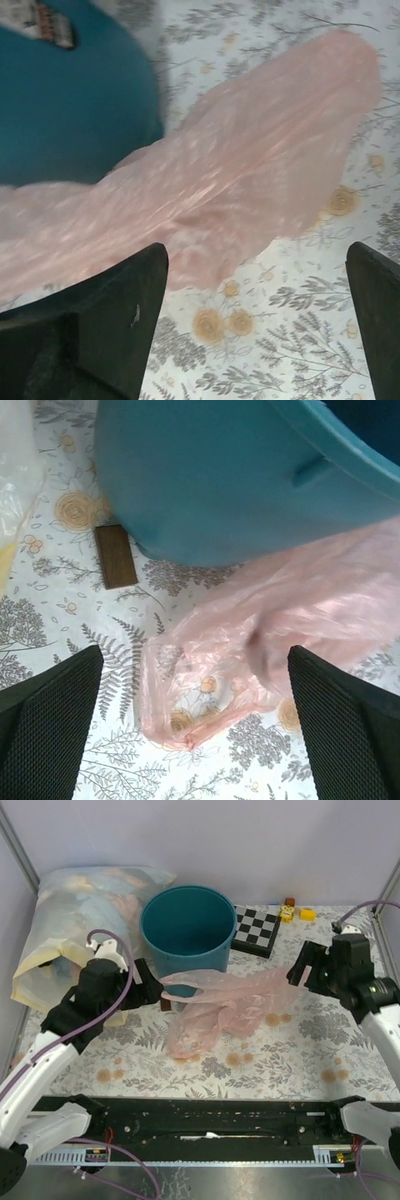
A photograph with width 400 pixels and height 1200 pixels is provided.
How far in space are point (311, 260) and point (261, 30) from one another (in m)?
0.244

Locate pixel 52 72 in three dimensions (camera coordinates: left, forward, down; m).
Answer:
(0.105, 0.282, -0.092)

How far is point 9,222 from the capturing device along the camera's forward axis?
11.45 inches

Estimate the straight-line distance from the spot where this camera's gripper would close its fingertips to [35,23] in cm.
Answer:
22.8

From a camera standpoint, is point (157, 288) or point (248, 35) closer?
point (157, 288)

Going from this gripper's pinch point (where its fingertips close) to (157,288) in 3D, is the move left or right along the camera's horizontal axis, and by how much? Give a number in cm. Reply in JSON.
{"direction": "left", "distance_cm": 3.9}

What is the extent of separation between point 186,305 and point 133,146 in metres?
0.191

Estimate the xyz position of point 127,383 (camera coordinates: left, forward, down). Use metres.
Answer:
(0.020, 0.108, 0.053)

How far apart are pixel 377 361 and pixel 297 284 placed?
0.864 feet

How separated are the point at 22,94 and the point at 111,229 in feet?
0.358

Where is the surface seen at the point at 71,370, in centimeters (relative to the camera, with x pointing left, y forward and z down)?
(2.6, 7.8, 3.5)

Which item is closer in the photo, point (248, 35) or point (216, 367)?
point (248, 35)

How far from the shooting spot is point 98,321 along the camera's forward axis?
0.297ft

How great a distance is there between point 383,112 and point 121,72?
246mm

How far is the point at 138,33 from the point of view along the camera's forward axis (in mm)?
449

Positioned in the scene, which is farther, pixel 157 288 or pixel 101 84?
pixel 101 84

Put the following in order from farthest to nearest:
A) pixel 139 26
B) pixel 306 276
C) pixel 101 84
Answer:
pixel 139 26 → pixel 306 276 → pixel 101 84

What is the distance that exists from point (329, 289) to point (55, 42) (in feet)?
1.036

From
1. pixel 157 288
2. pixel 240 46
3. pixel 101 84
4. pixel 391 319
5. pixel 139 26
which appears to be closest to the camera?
pixel 391 319

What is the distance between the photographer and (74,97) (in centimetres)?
30.4

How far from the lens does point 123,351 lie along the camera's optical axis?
0.104 m

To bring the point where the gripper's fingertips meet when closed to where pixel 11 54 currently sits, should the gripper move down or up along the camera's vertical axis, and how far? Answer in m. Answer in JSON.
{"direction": "up", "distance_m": 0.113}

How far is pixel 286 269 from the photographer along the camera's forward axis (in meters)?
0.366

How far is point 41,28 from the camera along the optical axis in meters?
0.271

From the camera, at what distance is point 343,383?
339 millimetres

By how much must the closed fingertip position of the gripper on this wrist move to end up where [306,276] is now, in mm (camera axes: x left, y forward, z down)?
(-85, 208, 59)

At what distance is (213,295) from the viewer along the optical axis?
41.0cm
